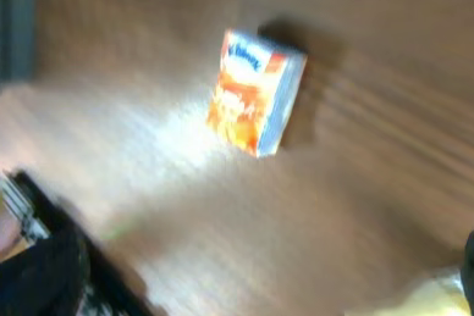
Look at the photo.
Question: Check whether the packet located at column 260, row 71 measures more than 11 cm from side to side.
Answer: no

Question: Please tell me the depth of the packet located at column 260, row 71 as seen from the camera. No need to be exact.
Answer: Looks like 24 cm.

